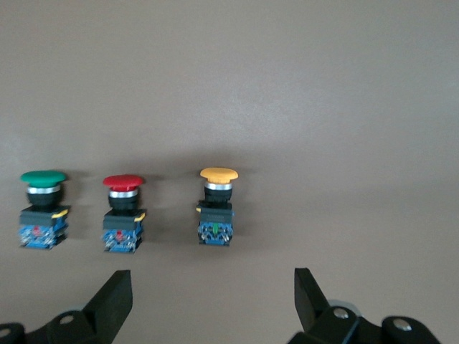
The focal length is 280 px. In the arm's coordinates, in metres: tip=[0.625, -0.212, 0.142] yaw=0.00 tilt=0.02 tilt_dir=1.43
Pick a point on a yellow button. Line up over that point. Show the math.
Yellow button: at (218, 204)
Spot straight below the gripper: (219, 218)
Offset right in the image ≈ -0.001 m
Offset up in the image ≈ 0.013 m
Image right, in the arm's axes = (cos(yaw), sin(yaw)) = (cos(0.00), sin(0.00)) = (1.000, 0.000)
Image up, in the arm's axes = (-sin(yaw), cos(yaw)) = (0.000, 1.000)
Move = offset right × image right + offset up × image up = -0.001 × (1.000, 0.000) + 0.013 × (0.000, 1.000) = (-0.001, 0.013) m
New position = tip + move = (0.625, -0.212) + (-0.001, 0.013) = (0.624, -0.199) m
Distance to move = √((-0.001)² + 0.013²) = 0.013 m
Lined up already (within 0.02 m)? 0.013 < 0.02, so yes
